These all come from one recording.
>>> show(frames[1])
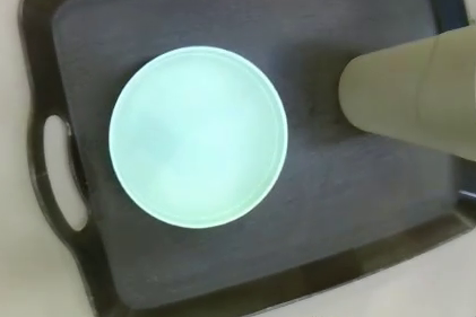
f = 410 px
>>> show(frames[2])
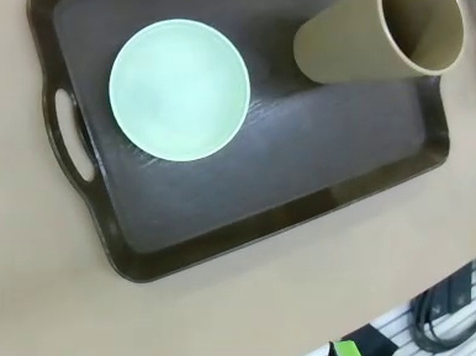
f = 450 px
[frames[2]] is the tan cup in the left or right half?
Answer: right
